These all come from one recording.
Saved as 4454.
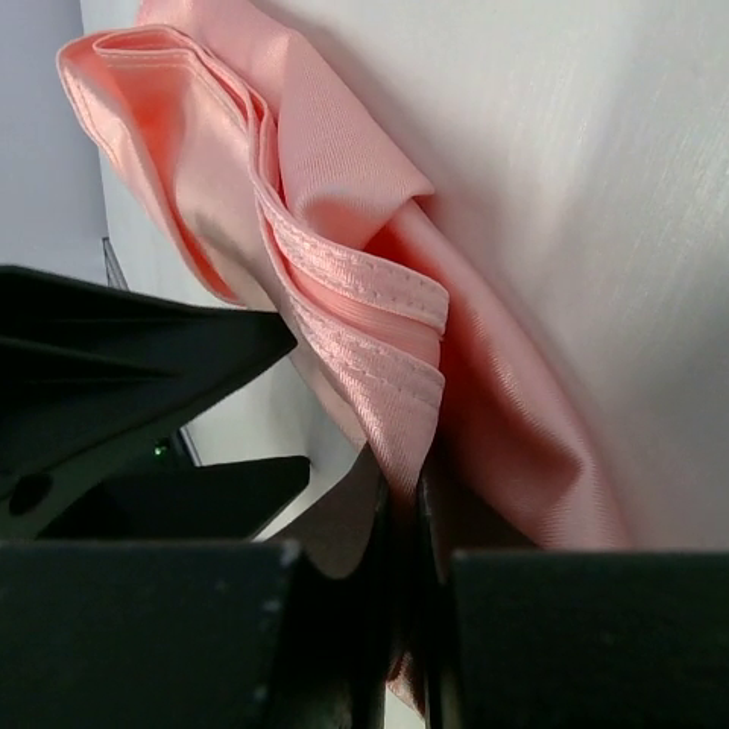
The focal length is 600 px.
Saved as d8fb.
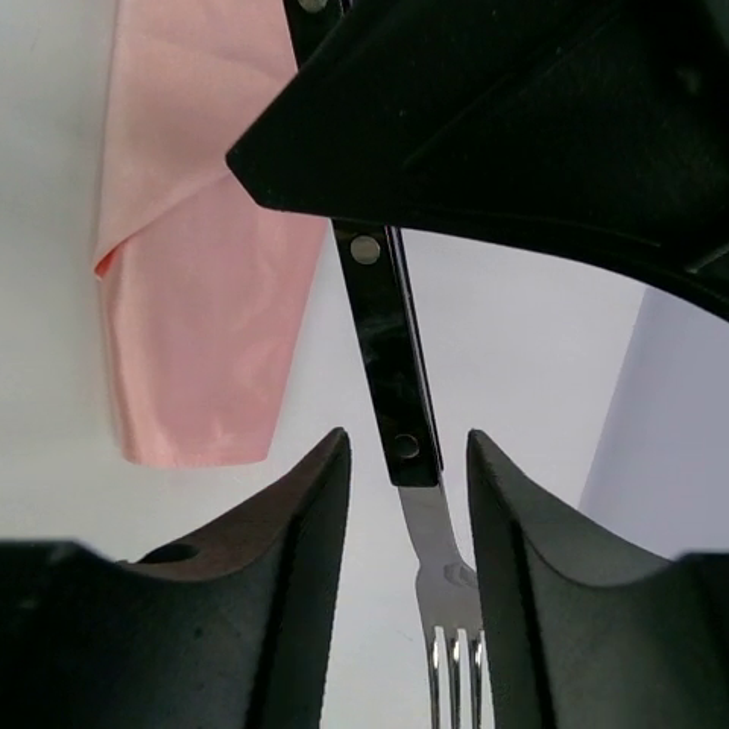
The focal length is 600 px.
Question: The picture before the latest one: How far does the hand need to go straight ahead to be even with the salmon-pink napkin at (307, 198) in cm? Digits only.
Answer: 2.7

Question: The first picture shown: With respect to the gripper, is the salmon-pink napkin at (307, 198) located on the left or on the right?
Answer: left

